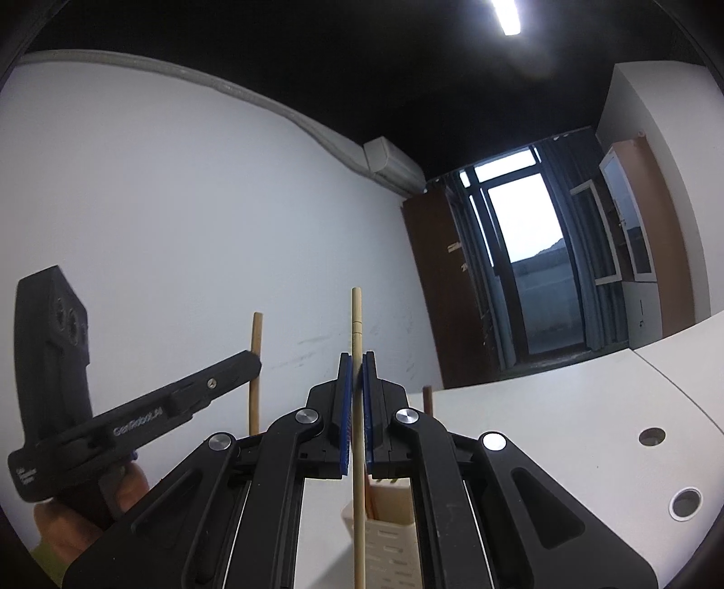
State how much farther from the camera the surface at [356, 185] is than the surface at [164, 423]. In centimeters, please.
Answer:
170
State how much farther from the camera the surface at [183, 199] is than the surface at [523, 429]. In centimeters, please.
Answer:
32
State how much farther from the camera the surface at [436, 213] is than the surface at [310, 285]. In centimeters, please.
Answer:
91
Compute the norm of the vector from the surface at [523, 429] to the surface at [356, 185]. In centimeters, please.
Answer:
171
what is distance of the surface at [374, 171] to the camera
In centimeters, please.
Answer:
195
